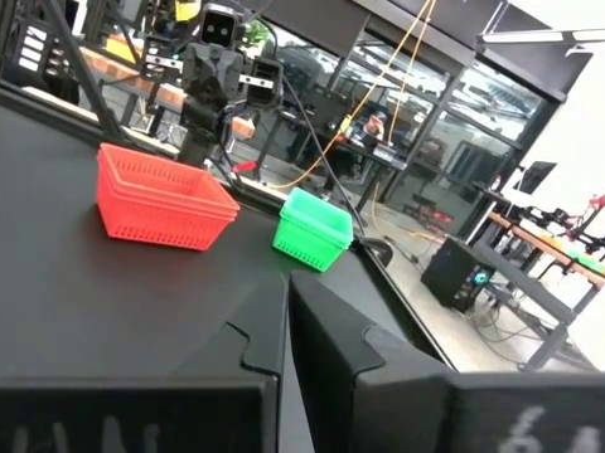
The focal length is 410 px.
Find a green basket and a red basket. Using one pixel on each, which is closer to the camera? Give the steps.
Green basket: pixel (315, 227), depth ≈ 61.0 cm
Red basket: pixel (167, 206), depth ≈ 43.6 cm
Depths: 43.6 < 61.0
Closer: red basket
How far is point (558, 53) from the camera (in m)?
4.414
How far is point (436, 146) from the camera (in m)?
4.764
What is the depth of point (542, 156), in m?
4.395
